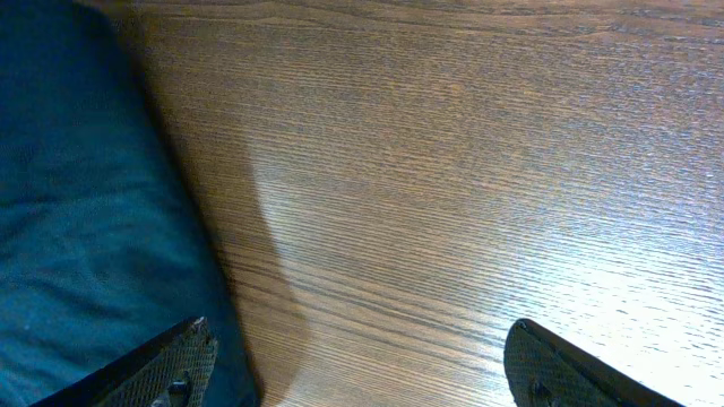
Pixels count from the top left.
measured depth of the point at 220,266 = 9 inches
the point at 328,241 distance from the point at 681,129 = 7 inches
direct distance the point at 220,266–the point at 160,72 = 5 inches
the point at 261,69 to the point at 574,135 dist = 6 inches
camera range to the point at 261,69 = 7 inches
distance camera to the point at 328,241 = 8 inches
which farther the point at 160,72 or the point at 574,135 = The point at 160,72
